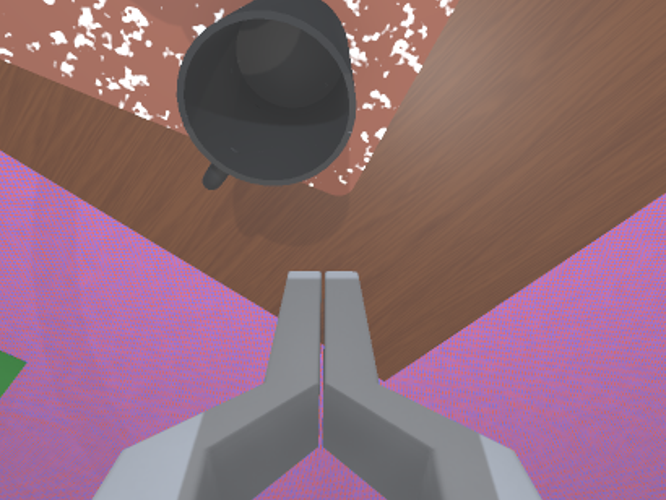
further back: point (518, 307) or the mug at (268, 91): point (518, 307)
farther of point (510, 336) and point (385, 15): point (510, 336)
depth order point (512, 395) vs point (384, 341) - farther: point (512, 395)
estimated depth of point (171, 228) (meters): 0.349
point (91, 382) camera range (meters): 1.893
